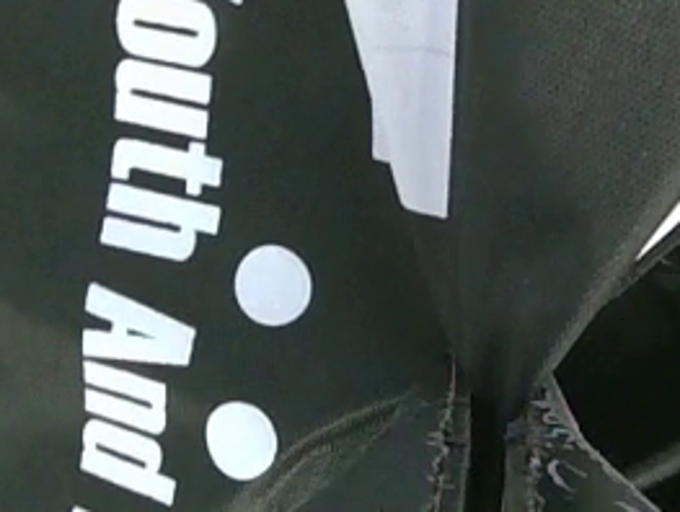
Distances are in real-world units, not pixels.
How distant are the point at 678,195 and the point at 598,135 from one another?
13 millimetres

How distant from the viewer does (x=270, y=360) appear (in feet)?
0.568

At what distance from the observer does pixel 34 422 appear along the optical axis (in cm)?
19.3

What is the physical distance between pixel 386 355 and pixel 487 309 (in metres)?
0.045

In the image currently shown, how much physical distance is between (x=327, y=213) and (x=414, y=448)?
0.061 meters

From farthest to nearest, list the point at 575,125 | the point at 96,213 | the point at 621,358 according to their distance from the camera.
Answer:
1. the point at 96,213
2. the point at 621,358
3. the point at 575,125

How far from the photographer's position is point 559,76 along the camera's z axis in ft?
0.370

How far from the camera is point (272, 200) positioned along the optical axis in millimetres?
164

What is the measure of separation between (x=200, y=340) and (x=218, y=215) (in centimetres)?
2.2

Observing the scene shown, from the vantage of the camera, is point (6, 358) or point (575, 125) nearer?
point (575, 125)

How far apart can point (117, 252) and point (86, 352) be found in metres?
0.020

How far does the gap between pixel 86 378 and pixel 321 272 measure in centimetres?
5.0

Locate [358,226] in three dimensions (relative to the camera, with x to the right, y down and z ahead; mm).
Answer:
(3, -5, 158)

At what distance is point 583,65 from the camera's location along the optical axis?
0.113 meters

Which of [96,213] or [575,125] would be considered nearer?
[575,125]

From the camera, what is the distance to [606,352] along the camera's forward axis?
0.481 feet

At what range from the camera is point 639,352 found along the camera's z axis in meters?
0.144

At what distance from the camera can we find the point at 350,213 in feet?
0.517

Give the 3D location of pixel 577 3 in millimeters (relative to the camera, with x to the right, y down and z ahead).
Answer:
(27, -28, 111)

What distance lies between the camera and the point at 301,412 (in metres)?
0.175

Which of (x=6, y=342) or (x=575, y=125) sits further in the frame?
(x=6, y=342)

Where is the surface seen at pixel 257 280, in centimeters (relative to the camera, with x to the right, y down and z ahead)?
(-1.3, 0.4, 17.0)

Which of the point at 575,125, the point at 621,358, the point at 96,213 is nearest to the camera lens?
the point at 575,125
